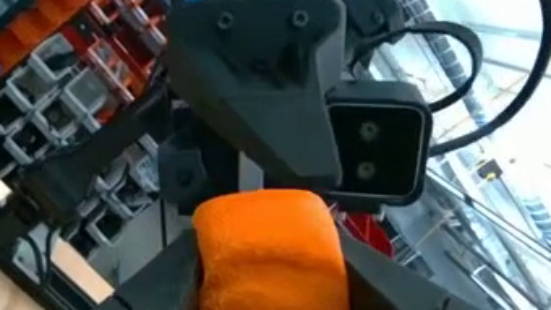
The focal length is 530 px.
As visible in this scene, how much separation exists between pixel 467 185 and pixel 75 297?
17.690ft

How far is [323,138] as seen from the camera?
0.138m

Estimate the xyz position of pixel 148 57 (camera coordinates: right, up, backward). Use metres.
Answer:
(-0.588, 0.447, -2.371)

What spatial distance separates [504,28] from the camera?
4220mm

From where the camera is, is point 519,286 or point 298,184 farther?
point 519,286

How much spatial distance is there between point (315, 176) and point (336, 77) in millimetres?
67

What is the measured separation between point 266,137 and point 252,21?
51 millimetres

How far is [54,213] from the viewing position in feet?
2.037

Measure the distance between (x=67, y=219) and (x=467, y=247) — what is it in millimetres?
5726

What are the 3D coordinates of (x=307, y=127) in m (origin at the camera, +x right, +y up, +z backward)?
(0.008, 0.007, -0.141)

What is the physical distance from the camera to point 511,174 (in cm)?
522.1

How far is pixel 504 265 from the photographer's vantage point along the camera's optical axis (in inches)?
223.79

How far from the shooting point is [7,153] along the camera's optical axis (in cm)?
220.5

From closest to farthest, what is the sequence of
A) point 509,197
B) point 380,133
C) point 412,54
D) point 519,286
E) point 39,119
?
1. point 380,133
2. point 39,119
3. point 412,54
4. point 509,197
5. point 519,286

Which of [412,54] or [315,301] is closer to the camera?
[315,301]

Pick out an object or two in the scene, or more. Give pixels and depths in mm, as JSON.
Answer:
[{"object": "orange fruit", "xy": [273, 291], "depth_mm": 86}]

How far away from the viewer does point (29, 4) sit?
2627 millimetres

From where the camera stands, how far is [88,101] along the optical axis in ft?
7.464
